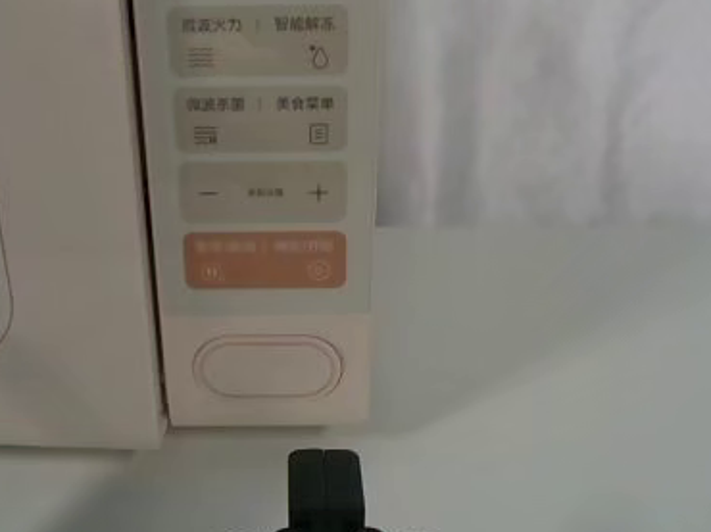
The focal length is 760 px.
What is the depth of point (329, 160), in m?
0.258
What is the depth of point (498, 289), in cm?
43.7
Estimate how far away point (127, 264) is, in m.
0.275
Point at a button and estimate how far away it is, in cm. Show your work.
Location: (237, 365)
Endpoints: (195, 366), (341, 366)
Span in the image = 341 - 195 = 146 px
Actual span ≈ 5.6 cm
Depth = focal length × actual span / span in the image = 760 × 5.6 / 146 = 29.2 cm
